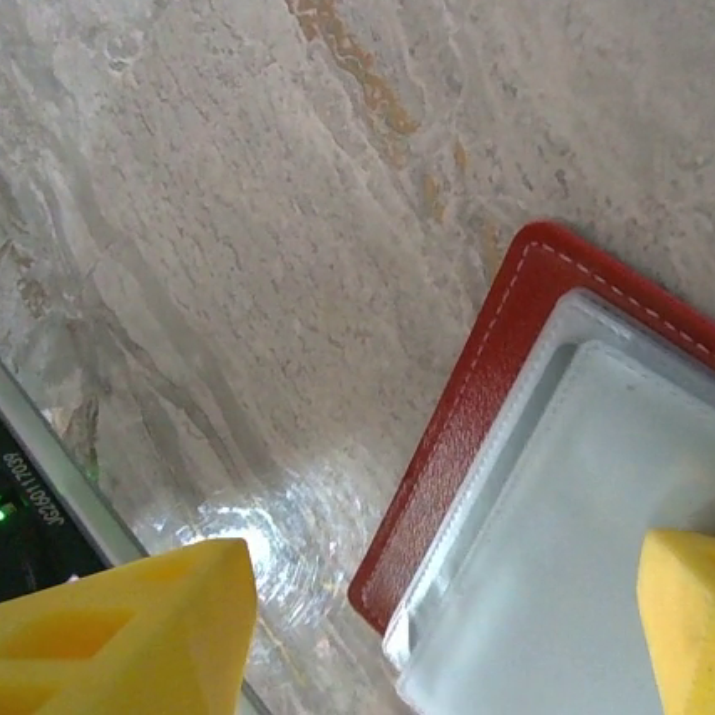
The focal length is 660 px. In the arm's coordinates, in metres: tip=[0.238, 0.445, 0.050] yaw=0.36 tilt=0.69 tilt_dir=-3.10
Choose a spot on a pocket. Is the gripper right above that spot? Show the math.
Pocket: pixel (605, 550)
Spot straight below the gripper: (535, 493)
Offset right in the image ≈ 0.013 m
Offset up in the image ≈ -0.006 m
Image right, in the arm's axes = (cos(yaw), sin(yaw)) = (cos(0.36), sin(0.36)) = (0.936, 0.352)
Image up, in the arm's axes = (-sin(yaw), cos(yaw)) = (-0.352, 0.936)
Move = offset right * image right + offset up * image up = 0.013 * (0.936, 0.352) + (-0.006) * (-0.352, 0.936) = (0.014, -0.001) m
New position = tip + move = (0.238, 0.445) + (0.014, -0.001) = (0.252, 0.444) m
Distance to move = sqrt(0.014^2 + (-0.001)^2) = 0.014 m
Lined up (within 0.02 m)? 0.014 < 0.02, so yes
